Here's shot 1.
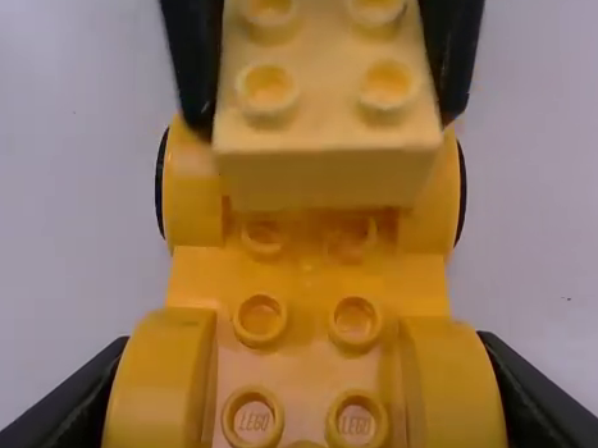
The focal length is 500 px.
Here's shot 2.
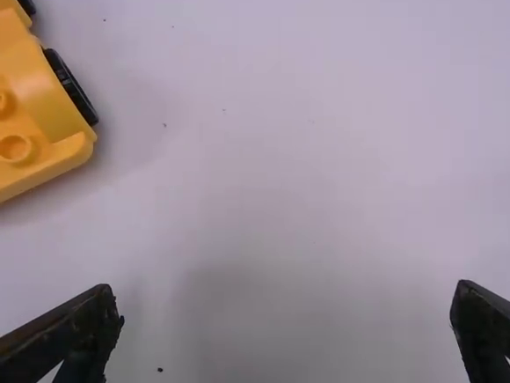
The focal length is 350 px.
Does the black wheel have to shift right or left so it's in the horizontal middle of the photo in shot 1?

left

